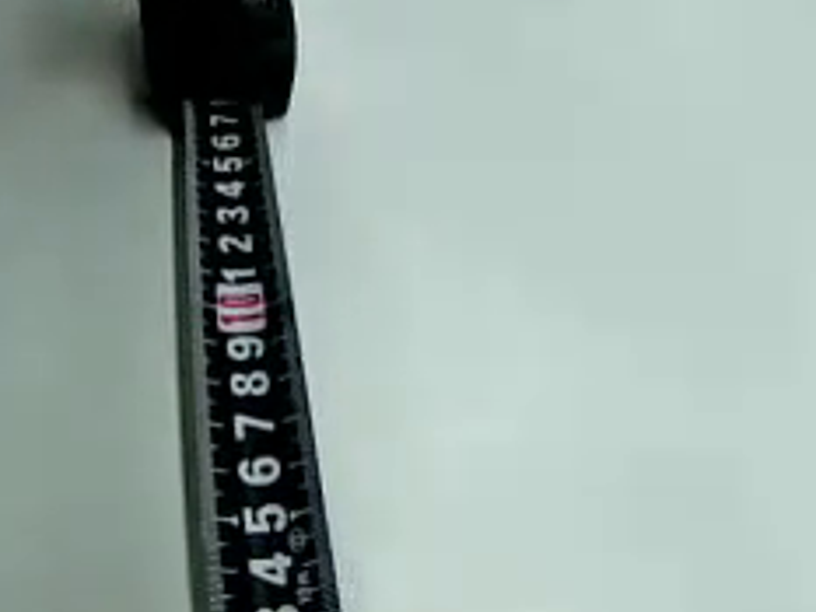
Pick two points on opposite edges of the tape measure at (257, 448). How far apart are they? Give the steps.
Physical size ≈ 2.6 cm
Endpoints: (186, 460), (314, 439)
Size in pixels = √((314 − 186)² + (460 − 439)²) = 130 px
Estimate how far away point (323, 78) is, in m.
0.233
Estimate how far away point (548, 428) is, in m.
0.161
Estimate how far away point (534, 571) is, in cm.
14.2
